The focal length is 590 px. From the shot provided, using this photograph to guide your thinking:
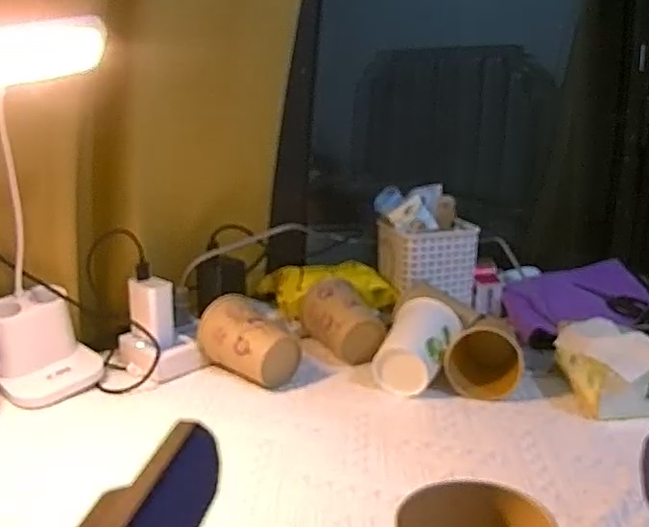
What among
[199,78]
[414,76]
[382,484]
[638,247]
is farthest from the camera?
[638,247]

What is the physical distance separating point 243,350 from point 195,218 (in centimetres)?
16.6

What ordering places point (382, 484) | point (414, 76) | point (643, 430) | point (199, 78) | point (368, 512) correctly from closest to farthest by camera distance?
point (368, 512) → point (382, 484) → point (643, 430) → point (199, 78) → point (414, 76)

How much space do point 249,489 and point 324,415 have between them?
12.2 centimetres

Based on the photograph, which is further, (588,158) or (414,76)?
(588,158)

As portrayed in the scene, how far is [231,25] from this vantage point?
1.835ft

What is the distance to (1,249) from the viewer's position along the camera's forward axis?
502 millimetres

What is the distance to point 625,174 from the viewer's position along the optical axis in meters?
1.103

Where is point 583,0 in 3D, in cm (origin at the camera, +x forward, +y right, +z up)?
(109.6, 53.9, 58.0)

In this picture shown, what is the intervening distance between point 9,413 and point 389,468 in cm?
33.1

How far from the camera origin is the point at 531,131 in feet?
3.453

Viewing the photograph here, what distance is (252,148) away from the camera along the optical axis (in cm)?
62.9

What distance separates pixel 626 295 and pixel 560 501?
401mm

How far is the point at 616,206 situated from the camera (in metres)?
1.129

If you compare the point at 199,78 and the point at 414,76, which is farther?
the point at 414,76

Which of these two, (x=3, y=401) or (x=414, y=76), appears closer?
(x=3, y=401)

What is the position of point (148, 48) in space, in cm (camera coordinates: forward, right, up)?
(52.9, -17.6, 20.6)

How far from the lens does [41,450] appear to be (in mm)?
409

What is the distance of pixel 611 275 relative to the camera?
72.1cm

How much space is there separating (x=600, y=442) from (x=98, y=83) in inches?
22.00

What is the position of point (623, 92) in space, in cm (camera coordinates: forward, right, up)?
(109.9, 62.3, 37.2)

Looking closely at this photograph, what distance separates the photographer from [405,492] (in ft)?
1.273

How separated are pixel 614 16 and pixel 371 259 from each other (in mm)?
842
